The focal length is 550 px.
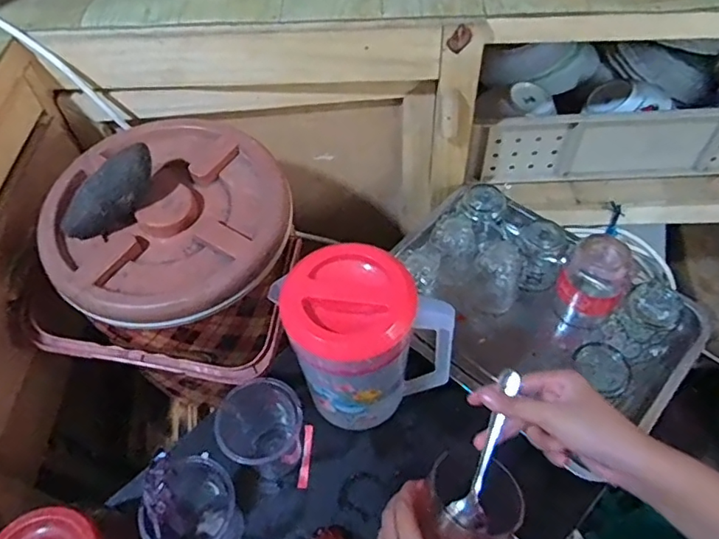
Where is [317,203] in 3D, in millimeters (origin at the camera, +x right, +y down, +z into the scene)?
(-69, -108, 897)

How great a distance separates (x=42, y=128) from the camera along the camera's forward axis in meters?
0.710

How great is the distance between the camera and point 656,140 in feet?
2.869

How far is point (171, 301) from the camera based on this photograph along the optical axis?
1.803 ft

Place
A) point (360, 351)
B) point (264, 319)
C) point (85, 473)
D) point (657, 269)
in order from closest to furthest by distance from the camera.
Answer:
point (360, 351), point (264, 319), point (85, 473), point (657, 269)

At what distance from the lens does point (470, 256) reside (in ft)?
2.385

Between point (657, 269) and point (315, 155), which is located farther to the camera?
point (657, 269)

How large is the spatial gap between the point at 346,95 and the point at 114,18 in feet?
0.992

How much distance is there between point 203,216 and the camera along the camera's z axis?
24.49 inches

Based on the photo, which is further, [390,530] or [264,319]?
[264,319]

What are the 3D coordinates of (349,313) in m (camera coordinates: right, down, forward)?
(-0.009, 0.040, 0.507)

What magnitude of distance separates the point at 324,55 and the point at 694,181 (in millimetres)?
641

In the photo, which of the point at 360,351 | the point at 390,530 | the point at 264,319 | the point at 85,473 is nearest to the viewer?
the point at 390,530

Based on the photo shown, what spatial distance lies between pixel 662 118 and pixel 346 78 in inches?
19.05

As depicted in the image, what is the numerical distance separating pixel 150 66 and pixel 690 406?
4.595 feet

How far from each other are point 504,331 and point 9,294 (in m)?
0.603

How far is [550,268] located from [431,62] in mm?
319

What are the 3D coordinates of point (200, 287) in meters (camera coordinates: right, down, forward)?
(-0.162, 0.019, 0.556)

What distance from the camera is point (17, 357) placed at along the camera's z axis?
64.3 cm

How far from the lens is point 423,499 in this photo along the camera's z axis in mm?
474

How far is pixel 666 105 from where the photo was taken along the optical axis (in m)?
0.885

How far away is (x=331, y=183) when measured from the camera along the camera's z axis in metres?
0.880

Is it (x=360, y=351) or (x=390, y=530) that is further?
(x=360, y=351)
